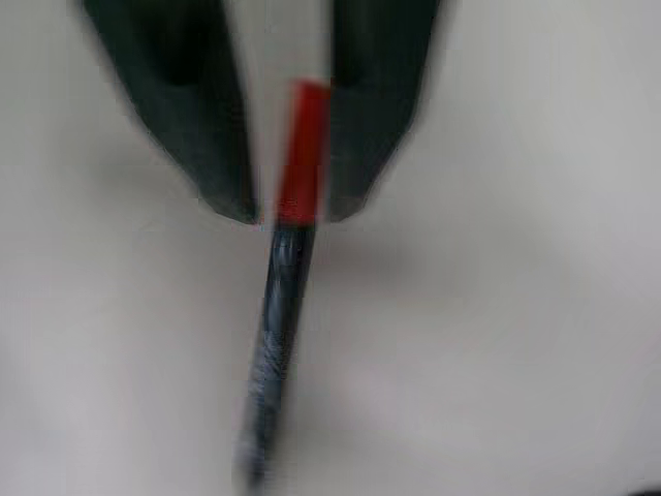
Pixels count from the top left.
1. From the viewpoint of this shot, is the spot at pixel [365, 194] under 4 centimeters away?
No
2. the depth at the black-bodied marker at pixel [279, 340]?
10.8 centimeters
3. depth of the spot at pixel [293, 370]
12.6 centimeters
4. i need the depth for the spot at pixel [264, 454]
11.6 centimeters
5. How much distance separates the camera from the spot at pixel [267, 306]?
10.7 centimeters
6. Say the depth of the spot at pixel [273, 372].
10.9 centimeters
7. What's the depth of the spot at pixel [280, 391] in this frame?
11.1 centimeters
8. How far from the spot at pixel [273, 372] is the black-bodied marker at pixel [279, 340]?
0.9 centimeters
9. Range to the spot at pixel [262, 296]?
12.2 centimeters
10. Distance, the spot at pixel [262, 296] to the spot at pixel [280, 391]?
2.8 centimeters
